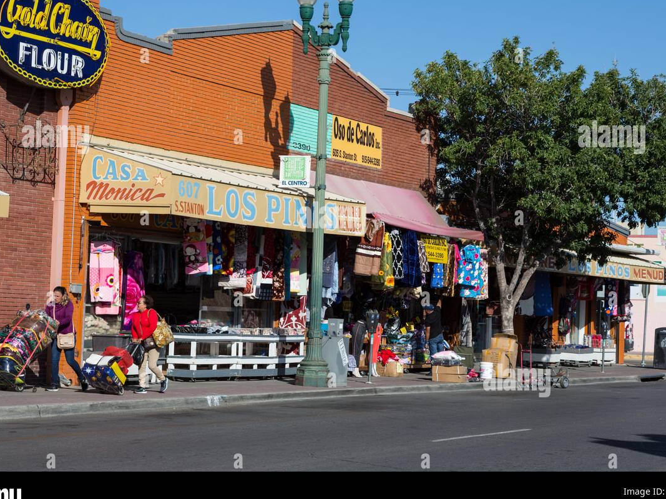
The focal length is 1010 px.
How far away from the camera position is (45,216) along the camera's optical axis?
18.7m

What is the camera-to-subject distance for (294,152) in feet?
78.6

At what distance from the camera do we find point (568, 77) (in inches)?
1041

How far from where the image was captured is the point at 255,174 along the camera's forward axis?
22778mm

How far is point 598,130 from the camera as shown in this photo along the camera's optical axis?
2665 centimetres

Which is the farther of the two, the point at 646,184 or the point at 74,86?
the point at 646,184

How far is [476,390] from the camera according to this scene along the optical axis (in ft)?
75.2

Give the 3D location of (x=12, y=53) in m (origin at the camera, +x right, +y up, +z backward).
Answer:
(-5.55, 3.39, -17.52)

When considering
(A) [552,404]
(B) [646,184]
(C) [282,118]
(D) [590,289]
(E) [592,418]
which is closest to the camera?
(E) [592,418]

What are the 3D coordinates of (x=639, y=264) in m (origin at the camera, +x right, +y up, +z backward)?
(11.17, -0.56, -36.85)

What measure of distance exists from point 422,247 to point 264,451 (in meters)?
15.1

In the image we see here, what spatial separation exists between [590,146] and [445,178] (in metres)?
4.38

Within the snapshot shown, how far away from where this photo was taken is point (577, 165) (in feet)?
85.2

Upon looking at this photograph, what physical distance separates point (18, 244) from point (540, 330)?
70.0ft

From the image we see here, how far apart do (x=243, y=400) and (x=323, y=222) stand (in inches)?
178

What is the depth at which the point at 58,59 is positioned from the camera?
1831 cm

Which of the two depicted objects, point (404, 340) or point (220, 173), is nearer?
point (220, 173)

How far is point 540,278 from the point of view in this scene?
33.5 metres

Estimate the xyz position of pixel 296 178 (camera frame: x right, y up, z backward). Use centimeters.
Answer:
(-76, 149, -2109)

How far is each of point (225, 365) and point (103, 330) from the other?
2955 mm

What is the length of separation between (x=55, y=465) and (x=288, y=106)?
15.5m

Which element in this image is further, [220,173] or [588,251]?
[588,251]

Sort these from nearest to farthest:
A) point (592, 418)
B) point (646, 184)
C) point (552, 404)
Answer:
point (592, 418) < point (552, 404) < point (646, 184)
